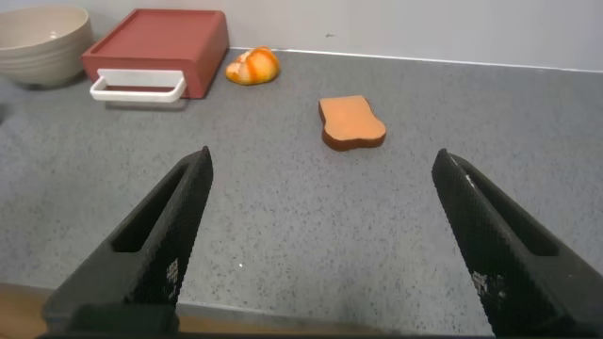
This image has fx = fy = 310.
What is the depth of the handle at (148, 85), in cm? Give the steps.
Actual size ≈ 15.8 cm
Edges: (92, 84), (185, 86)
Apparent size = √((185 - 92)² + (86 - 84)²) = 93 px
Distance = focal length × actual size / apparent size = 310 × 15.8 / 93 = 52.7 cm
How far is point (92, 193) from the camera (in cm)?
41.2
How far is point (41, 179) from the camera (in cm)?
42.9
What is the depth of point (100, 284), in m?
0.065
